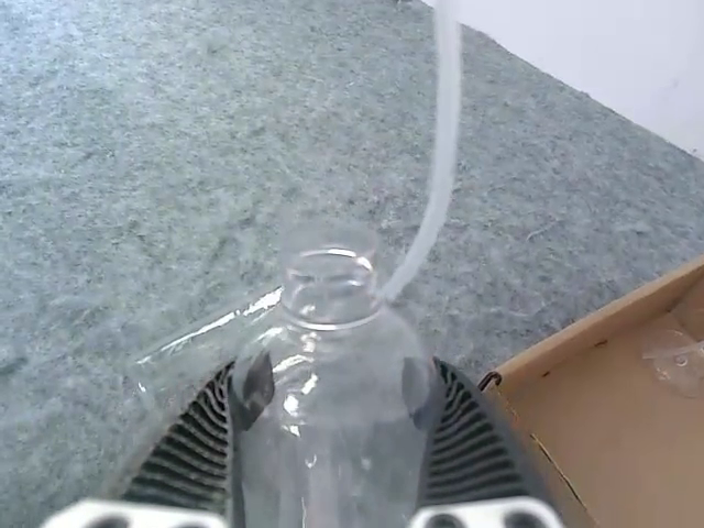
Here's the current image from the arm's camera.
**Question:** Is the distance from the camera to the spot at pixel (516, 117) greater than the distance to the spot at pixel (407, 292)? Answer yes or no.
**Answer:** Yes

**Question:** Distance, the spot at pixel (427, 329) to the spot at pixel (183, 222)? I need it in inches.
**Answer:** 6.0 inches

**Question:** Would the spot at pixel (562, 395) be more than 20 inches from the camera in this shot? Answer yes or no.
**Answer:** No

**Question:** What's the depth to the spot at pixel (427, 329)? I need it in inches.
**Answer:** 10.3 inches

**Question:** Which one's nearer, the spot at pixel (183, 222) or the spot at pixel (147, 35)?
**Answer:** The spot at pixel (183, 222)

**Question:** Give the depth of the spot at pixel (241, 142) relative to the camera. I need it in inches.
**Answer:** 13.0 inches

